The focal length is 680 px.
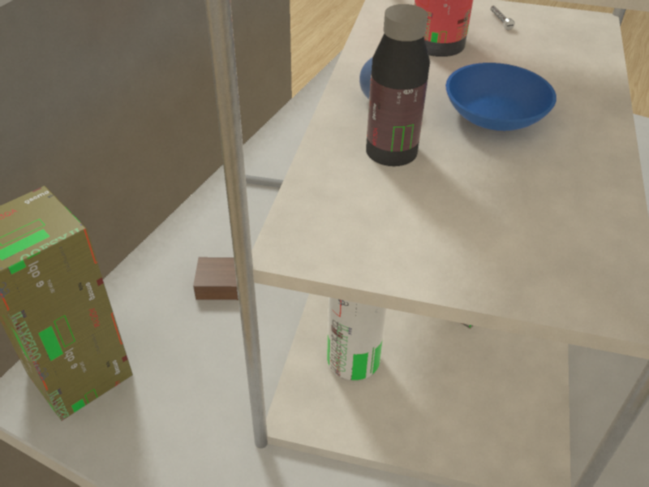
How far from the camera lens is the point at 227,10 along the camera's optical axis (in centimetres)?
32.7

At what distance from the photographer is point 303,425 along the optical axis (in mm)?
620

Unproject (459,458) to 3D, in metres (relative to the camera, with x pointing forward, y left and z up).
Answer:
(0.599, -0.120, -0.191)

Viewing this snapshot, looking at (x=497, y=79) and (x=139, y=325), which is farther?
(x=139, y=325)

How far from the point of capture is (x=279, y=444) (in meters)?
0.617

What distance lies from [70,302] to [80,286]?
17 mm

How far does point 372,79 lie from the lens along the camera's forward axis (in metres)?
0.502

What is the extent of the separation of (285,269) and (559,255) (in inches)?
7.54

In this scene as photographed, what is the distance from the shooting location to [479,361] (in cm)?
67.4

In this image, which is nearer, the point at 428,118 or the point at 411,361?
the point at 428,118

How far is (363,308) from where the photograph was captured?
576 millimetres

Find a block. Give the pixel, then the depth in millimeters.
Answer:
(215, 279), 735 millimeters

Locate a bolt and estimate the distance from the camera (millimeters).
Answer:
(505, 21), 702 millimeters

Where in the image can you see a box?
(58, 303)

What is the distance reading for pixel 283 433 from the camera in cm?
61.5

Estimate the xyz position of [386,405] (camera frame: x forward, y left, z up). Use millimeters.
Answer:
(637, -59, -153)

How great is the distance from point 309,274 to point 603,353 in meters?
0.398

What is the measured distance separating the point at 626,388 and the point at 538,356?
0.297ft

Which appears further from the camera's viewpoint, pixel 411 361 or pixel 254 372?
pixel 411 361

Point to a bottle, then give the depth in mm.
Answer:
(398, 87), 490 mm

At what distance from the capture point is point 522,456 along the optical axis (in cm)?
60.2
